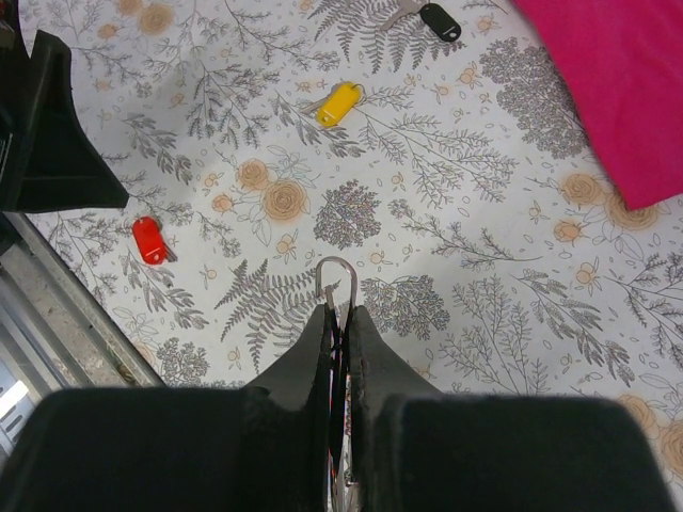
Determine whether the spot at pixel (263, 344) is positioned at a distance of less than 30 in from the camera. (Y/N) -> Y
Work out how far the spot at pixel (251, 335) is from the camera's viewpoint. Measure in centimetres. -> The distance from the camera to the spot at pixel (251, 335) is 34.7 cm.
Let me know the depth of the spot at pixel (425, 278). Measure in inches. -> The estimated depth of the spot at pixel (425, 278) from the camera is 13.4 in.
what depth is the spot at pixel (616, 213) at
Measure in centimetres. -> Along the camera's viewing axis, the spot at pixel (616, 213) is 33.4 cm out.
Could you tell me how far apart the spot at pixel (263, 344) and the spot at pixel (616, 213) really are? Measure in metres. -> The real-world distance between the spot at pixel (263, 344) and the spot at pixel (616, 213) is approximately 0.305 m.
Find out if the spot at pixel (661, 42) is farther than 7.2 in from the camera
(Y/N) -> Y
